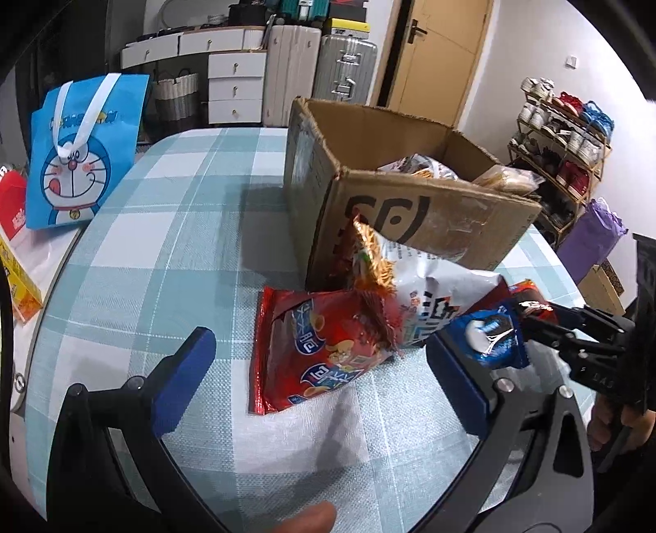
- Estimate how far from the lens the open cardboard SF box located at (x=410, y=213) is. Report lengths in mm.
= 143
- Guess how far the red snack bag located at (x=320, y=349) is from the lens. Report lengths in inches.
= 4.5
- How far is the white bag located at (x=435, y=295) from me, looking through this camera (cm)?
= 11.8
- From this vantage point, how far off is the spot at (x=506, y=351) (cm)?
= 13.8
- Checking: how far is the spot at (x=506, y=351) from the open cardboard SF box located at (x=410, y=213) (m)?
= 0.125
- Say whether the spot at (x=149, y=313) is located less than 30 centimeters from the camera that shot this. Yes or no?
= Yes.
